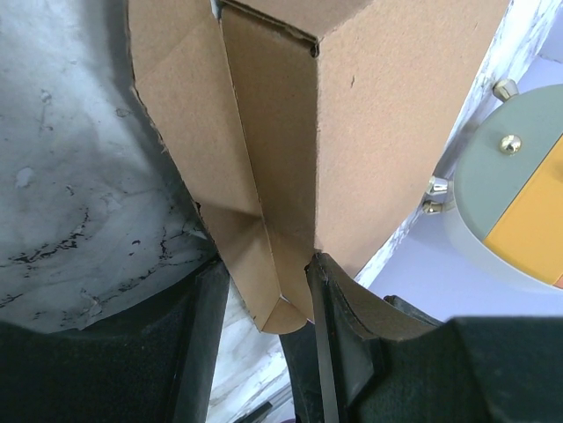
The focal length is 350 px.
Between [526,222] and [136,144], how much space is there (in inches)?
16.91

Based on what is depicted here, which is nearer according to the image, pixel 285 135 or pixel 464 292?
pixel 285 135

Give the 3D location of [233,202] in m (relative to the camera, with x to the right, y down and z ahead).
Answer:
(-0.018, -0.005, 0.122)

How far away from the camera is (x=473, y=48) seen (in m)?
0.142

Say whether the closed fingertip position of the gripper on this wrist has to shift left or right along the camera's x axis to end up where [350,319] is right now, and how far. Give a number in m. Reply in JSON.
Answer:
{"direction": "right", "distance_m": 0.022}

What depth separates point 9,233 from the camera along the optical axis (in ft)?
0.240

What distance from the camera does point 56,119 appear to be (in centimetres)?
6.7

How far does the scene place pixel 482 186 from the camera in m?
0.407

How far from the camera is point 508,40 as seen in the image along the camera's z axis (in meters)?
0.351

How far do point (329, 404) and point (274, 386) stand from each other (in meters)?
0.418

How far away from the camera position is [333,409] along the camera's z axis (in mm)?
83

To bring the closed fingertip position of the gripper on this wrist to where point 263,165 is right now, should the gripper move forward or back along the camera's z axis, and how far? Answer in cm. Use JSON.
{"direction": "back", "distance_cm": 3.7}

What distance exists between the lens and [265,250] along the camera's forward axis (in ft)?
0.555

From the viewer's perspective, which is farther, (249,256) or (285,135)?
(249,256)

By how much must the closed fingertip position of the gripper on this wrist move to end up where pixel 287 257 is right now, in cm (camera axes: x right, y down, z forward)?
(0.8, 0.2, 2.0)

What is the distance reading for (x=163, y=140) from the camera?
0.277ft

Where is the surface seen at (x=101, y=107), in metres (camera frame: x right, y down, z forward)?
(-0.039, -0.023, 0.073)

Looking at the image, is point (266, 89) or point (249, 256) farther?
point (249, 256)

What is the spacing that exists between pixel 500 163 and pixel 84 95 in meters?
0.447

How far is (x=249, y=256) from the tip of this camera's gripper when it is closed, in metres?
0.012

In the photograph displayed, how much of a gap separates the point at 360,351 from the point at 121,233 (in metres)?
0.074

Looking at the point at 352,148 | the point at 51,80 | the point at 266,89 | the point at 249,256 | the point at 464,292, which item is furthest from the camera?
the point at 464,292

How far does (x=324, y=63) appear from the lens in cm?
7.0

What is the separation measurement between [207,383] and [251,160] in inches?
2.81

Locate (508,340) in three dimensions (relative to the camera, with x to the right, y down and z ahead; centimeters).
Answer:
(2.1, 1.2, 3.2)

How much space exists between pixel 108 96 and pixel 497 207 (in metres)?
0.430

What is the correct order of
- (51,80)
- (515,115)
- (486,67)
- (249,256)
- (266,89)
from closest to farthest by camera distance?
(51,80), (266,89), (249,256), (486,67), (515,115)
